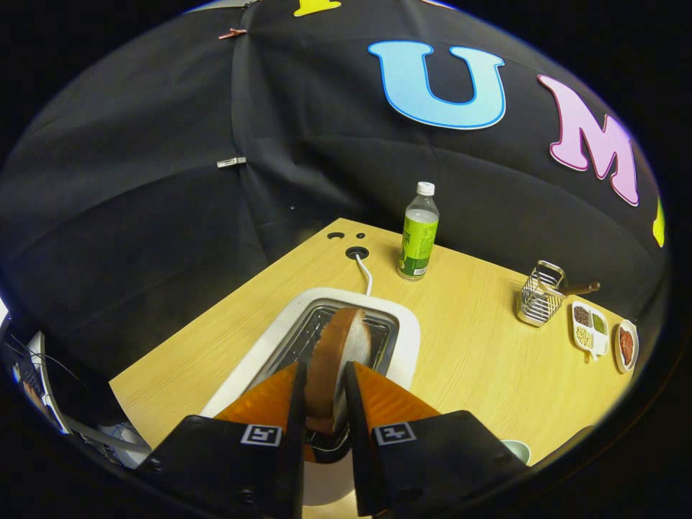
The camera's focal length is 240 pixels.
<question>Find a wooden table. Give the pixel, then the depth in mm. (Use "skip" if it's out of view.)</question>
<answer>column 206, row 345, 345 mm</answer>
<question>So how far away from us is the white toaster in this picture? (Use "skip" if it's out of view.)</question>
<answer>about 184 mm</answer>
